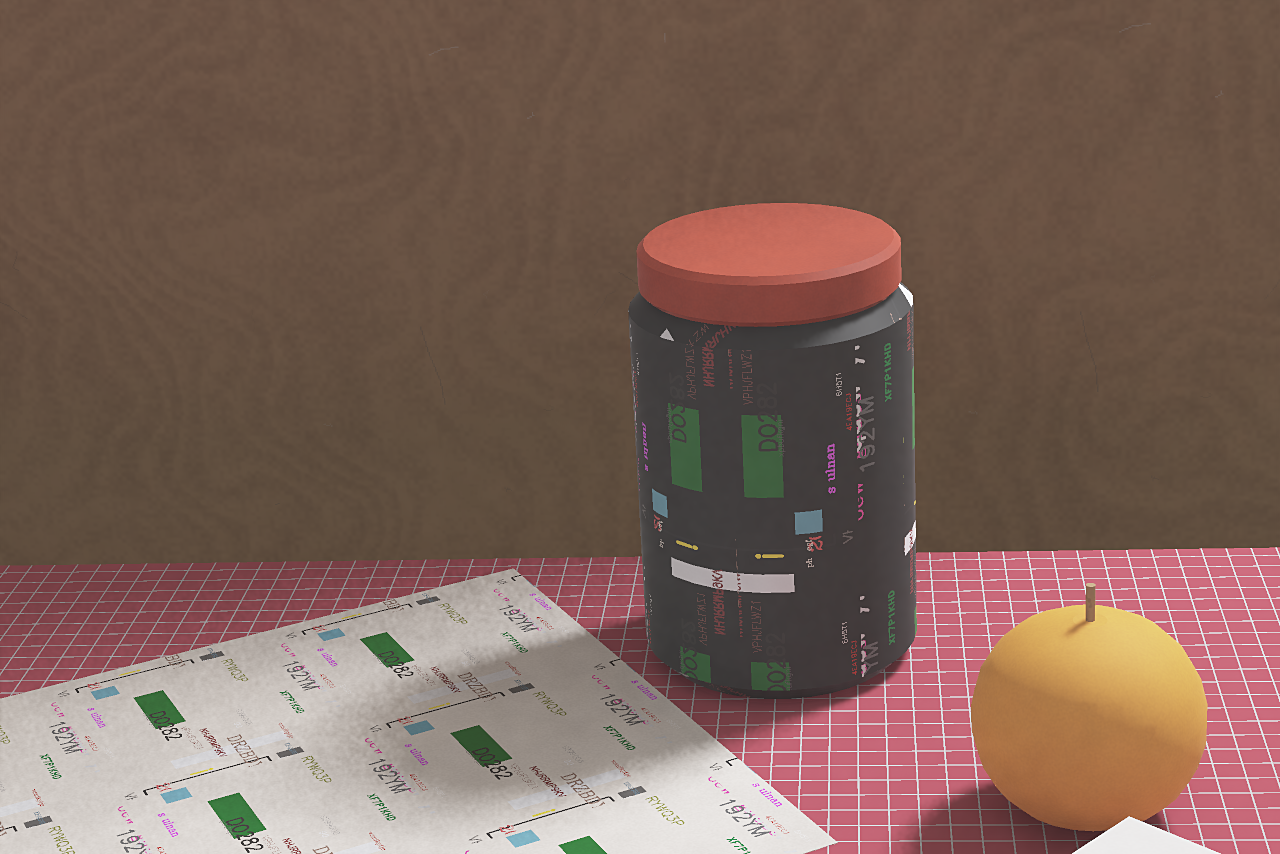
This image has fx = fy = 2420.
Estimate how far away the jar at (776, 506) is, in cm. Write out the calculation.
True span: about 14.9 cm
Edge pixels: (767, 203), (783, 698)
Span in pixels = sqrt((783 - 767)^2 + (698 - 203)^2) = 495 px
Depth = focal length * true span / span in pixels = 2420 * 14.9 / 495 = 72.8 cm
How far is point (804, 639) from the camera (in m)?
0.71
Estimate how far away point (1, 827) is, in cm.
67.7
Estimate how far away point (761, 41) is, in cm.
87.7
